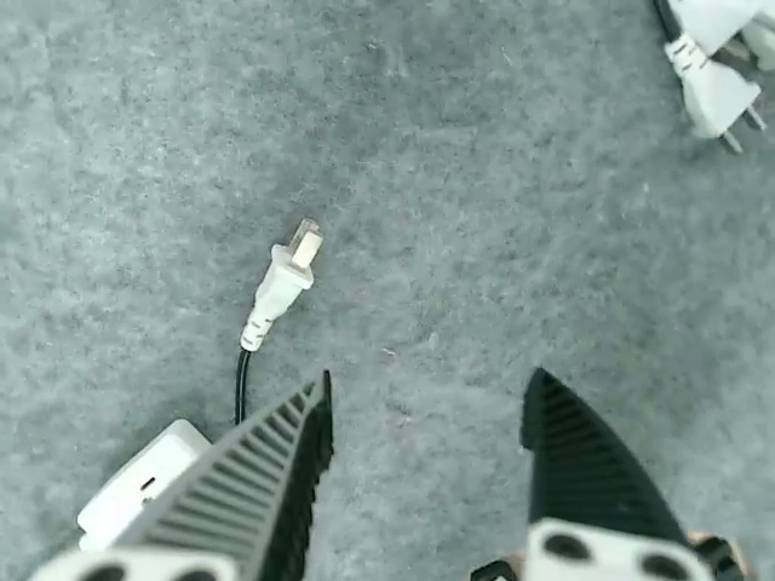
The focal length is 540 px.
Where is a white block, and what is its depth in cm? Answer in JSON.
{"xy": [135, 485], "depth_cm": 20.1}
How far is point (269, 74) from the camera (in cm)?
20.0
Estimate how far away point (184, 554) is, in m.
0.073
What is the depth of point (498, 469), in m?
0.238
